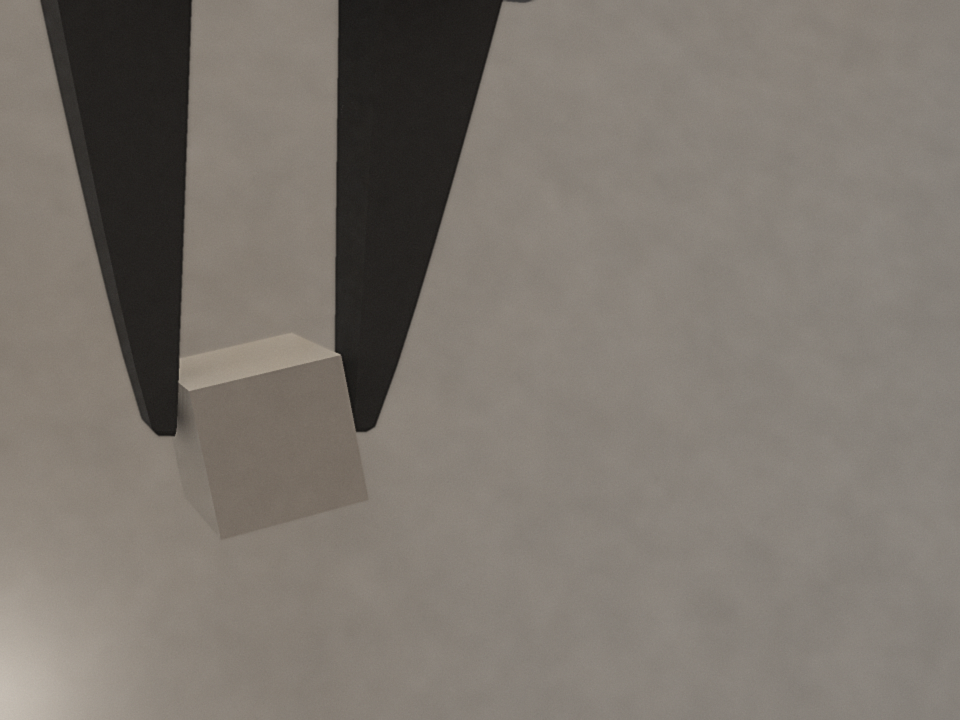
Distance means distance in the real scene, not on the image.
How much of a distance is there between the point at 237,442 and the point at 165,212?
37mm

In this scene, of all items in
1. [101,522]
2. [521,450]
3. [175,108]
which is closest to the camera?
[175,108]

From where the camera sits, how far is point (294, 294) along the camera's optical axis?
135.7 cm

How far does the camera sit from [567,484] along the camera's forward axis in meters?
1.315

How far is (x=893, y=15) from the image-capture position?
1.774 m

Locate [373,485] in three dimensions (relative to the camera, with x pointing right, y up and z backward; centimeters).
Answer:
(-8.9, -10.5, -126.9)

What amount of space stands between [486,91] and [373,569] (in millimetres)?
556

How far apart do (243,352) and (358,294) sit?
0.077 ft

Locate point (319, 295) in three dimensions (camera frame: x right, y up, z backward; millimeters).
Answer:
(-144, 58, -1362)

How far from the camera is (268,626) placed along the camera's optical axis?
1.179m

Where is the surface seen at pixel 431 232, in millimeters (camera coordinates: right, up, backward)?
(-8, 21, -249)

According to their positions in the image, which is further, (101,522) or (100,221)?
(101,522)

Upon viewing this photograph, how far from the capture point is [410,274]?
250mm

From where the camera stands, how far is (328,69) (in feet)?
4.973

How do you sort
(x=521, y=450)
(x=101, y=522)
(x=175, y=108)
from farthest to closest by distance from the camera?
(x=521, y=450) → (x=101, y=522) → (x=175, y=108)

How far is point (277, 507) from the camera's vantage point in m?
0.239

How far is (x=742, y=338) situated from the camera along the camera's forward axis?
145.1cm

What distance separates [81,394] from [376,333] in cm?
104.9

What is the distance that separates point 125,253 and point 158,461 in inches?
40.46

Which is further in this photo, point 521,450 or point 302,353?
point 521,450

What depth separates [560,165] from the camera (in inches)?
59.79

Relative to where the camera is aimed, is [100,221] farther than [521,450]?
No

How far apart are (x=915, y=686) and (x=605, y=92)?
2.217ft
